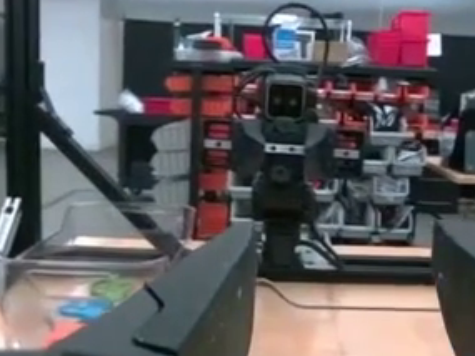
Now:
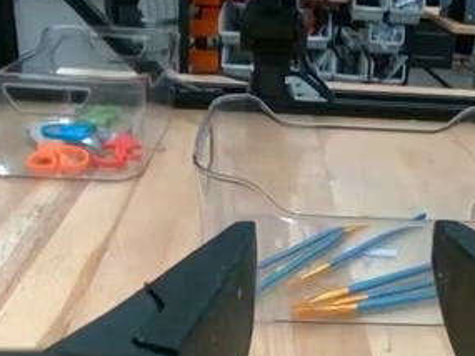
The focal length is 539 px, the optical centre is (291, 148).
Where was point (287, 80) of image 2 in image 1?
[297, 249]
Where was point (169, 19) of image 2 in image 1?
[180, 174]
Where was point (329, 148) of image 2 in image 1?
[341, 320]
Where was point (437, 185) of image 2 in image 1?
out of view
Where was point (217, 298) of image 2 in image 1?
on the gripper
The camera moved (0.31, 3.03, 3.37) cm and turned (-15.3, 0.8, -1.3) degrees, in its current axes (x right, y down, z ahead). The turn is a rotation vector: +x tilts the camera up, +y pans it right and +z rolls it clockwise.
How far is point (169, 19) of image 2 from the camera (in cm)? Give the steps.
In image 1: (180, 174)
Lens distortion: small
Corrected for the turn = (180, 174) rotated by (15.3, -0.8, 1.3) degrees = (170, 25)
Disparity in y = 25 - 19 = 6 px, too small to triangulate
Estimated depth: about 276.7 cm
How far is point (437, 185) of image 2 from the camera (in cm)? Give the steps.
In image 1: out of view, so can't triangulate
Estimated depth: about 57.2 cm
